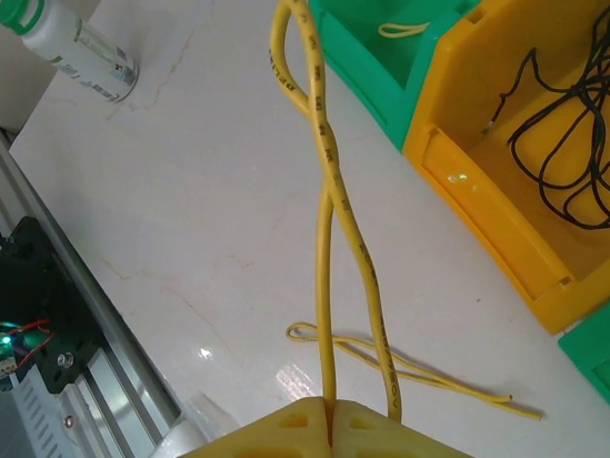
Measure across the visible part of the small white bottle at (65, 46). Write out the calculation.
True size ~ 4.6 cm
Edge pixels: (53, 63), (84, 21)
Size in the image = sqrt((84 - 53)**2 + (63 - 21)**2) = 52 px
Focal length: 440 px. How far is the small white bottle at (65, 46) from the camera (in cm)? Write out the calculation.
Distance = focal length * true size / size in the image = 440 * 4.6 / 52 = 38.9 cm
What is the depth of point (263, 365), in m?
0.284
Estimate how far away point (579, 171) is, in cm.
21.7
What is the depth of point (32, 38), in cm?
36.1
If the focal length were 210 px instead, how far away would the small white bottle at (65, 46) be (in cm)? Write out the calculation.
Distance = focal length * true size / size in the image = 210 * 4.6 / 52 = 18.6 cm
